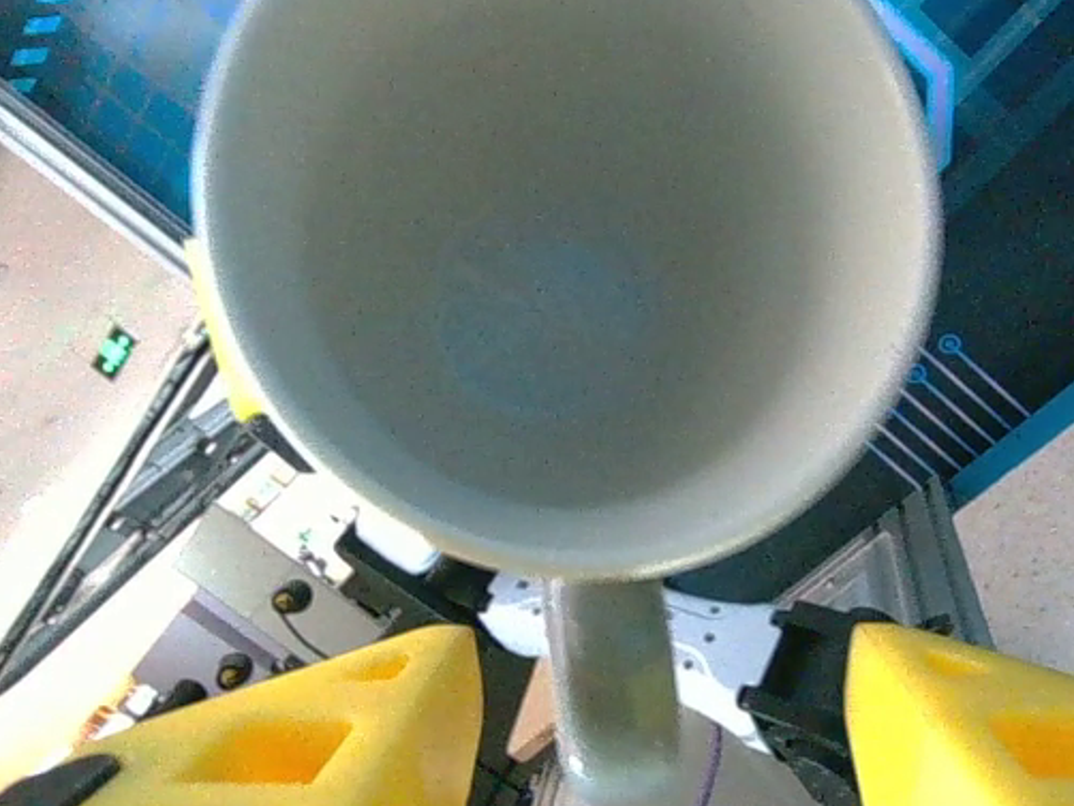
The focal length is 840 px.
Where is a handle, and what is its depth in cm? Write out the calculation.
Location: (606, 625)
Edges: (555, 691), (672, 681)
Size in pixels = √((672 - 555)² + (691 - 681)²) = 117 px
Physical size ≈ 1.4 cm
Distance = focal length · physical size / size in pixels = 840 · 1.4 / 117 = 10.1 cm
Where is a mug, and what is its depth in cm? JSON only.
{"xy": [568, 227], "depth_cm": 11.5}
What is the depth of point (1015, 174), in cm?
62.2
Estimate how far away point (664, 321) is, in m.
0.116
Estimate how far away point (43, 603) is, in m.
4.382
